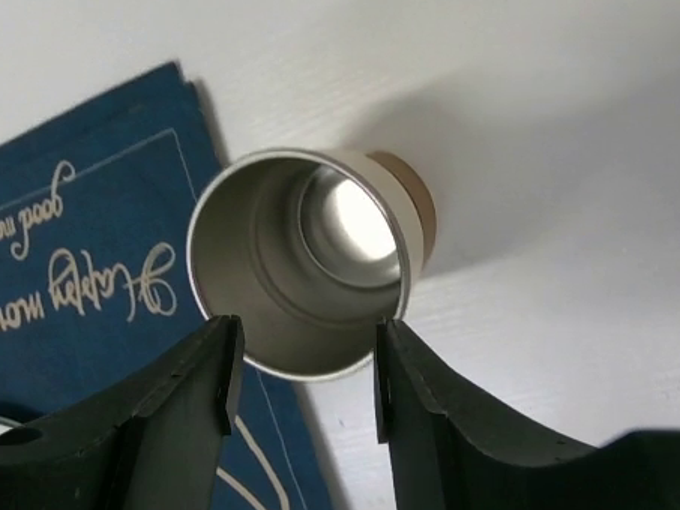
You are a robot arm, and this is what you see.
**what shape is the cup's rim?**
Round, a circle

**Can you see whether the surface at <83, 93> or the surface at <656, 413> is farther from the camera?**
the surface at <83, 93>

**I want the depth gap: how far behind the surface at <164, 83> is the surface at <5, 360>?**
around 8.3 cm

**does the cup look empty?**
Yes, looks empty

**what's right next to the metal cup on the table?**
A dark blue cloth or mat with light lettering is next to the cup.

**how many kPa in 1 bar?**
100 kPa

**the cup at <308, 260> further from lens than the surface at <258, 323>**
yes

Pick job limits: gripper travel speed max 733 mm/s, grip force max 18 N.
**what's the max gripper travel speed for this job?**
The max gripper travel speed is 733 mm/s.

